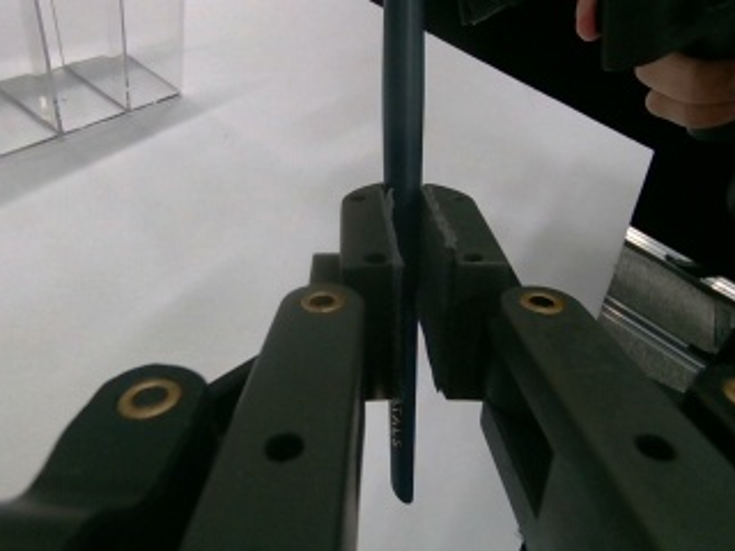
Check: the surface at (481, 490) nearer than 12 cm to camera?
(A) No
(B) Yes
A
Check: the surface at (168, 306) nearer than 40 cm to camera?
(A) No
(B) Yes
B
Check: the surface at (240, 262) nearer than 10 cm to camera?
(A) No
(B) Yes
A
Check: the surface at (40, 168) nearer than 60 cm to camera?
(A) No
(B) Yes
B
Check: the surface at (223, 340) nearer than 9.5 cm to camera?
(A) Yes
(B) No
B
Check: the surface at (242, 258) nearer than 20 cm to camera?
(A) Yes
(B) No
B
